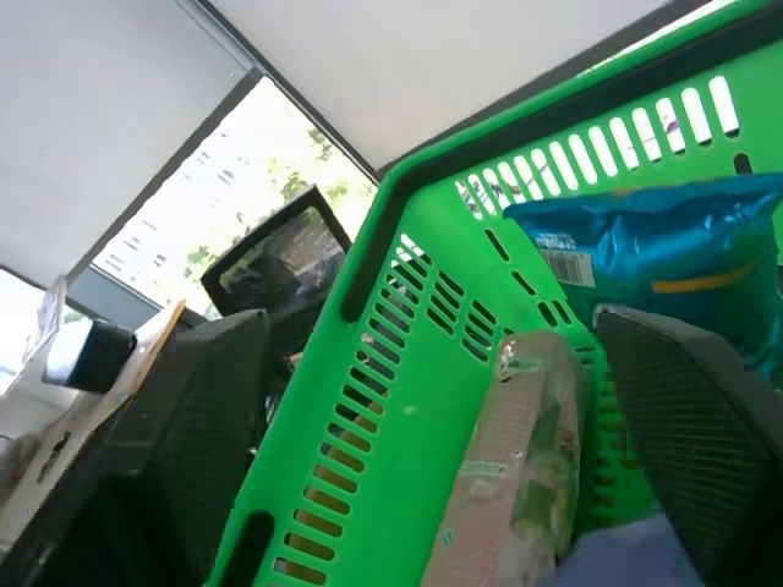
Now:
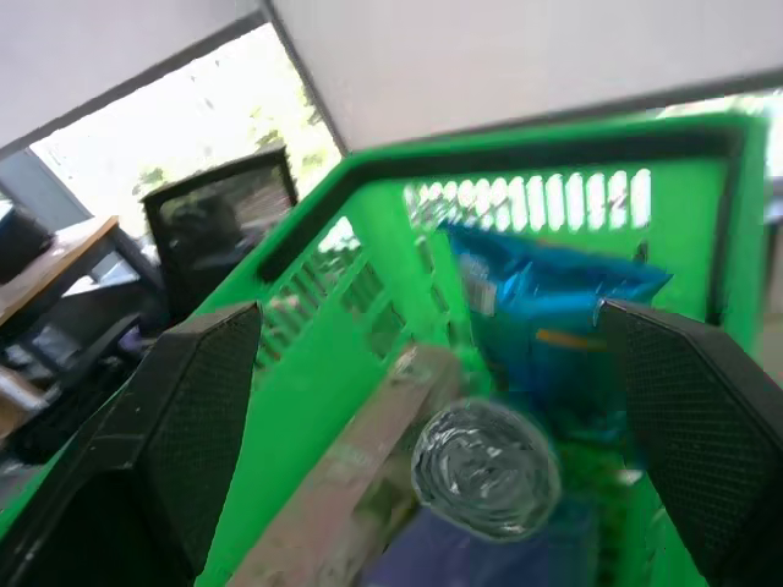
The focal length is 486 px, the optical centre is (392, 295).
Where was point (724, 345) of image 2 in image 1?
on the gripper
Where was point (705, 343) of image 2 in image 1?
on the gripper
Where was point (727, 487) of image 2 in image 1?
on the gripper
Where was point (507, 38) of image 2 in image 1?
[498, 3]
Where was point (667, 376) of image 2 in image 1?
on the gripper
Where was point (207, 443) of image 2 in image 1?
on the gripper
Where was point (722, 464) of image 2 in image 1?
on the gripper
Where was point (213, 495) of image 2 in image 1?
on the gripper
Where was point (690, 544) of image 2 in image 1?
on the gripper
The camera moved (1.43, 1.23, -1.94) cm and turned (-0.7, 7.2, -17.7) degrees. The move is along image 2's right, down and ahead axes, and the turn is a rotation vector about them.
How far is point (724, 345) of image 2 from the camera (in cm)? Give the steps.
In image 1: it moves with the camera, so can't triangulate
Depth ≈ 7.5 cm
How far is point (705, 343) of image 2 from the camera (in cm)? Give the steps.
In image 1: it moves with the camera, so can't triangulate
Depth ≈ 7.5 cm
